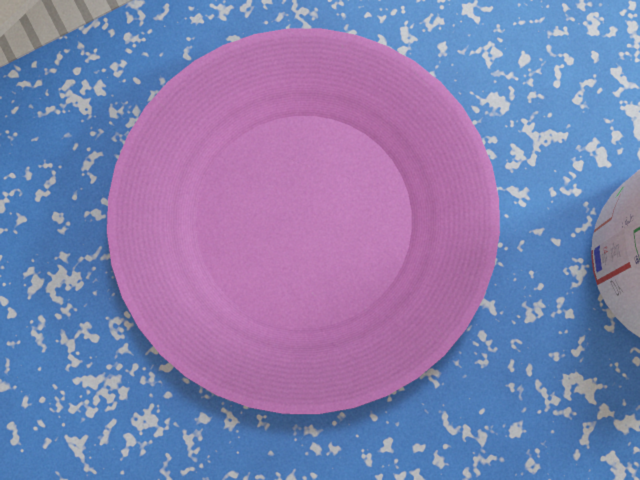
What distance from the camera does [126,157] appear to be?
44.9 cm

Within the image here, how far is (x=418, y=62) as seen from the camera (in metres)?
0.469

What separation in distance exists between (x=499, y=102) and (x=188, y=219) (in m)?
0.142

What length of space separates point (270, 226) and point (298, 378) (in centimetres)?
6.5

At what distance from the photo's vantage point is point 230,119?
0.458m

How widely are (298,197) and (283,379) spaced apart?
3.02 inches

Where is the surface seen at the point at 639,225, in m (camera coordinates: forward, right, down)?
(0.377, 0.111, -0.005)

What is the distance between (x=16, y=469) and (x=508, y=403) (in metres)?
0.202

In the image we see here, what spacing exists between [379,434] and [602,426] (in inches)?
3.57

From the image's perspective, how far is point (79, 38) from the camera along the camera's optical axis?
0.473 metres

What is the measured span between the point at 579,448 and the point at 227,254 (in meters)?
0.164

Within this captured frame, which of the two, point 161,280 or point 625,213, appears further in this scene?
point 161,280

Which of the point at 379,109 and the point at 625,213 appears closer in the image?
the point at 625,213

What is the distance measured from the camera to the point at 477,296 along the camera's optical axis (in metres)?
0.437

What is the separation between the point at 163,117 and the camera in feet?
1.485

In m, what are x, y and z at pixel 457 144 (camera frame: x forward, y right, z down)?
(0.449, 0.057, -0.039)

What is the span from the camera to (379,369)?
434 mm

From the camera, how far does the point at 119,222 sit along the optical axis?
445 mm

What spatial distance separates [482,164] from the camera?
1.464 ft

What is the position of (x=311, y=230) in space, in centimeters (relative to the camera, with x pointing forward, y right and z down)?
(45.3, -0.4, -0.4)
